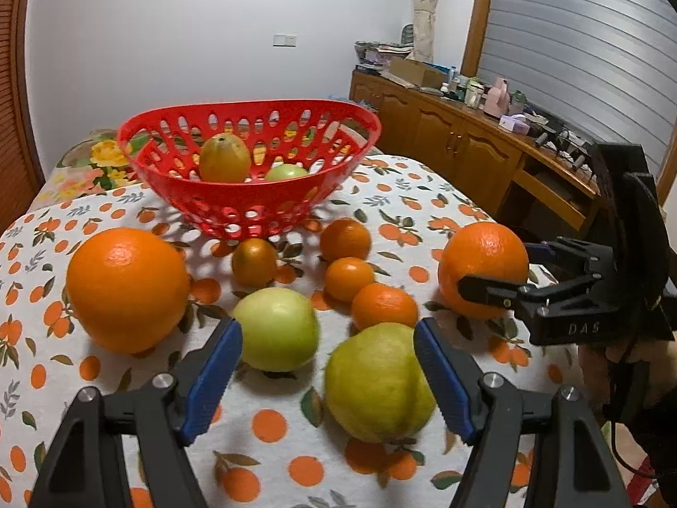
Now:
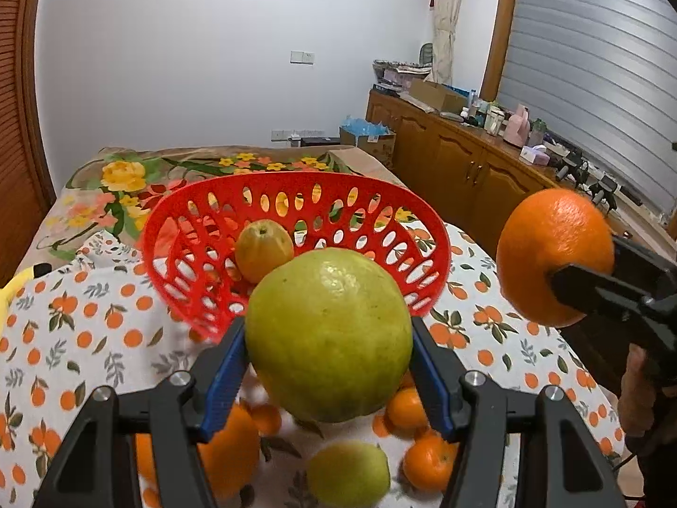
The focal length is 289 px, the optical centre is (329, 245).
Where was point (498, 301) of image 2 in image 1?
[455, 215]
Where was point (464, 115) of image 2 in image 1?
[444, 89]
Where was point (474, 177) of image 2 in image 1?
[454, 147]
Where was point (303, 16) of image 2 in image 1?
[285, 1]
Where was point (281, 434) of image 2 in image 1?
[219, 303]
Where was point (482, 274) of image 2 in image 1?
[439, 195]
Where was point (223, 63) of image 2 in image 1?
[207, 48]
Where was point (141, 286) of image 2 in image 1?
[118, 203]
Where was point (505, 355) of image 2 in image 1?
hidden
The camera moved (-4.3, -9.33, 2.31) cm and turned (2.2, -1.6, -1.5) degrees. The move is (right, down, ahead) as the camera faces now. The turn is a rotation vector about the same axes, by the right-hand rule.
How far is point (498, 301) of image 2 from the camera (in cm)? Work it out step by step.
In image 1: (455, 215)
Lens distortion: too large to triangulate
Depth ≈ 32.3 cm
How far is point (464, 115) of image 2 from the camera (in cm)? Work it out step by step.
In image 1: (444, 89)
Lens distortion: too large to triangulate
Depth ≈ 151.5 cm
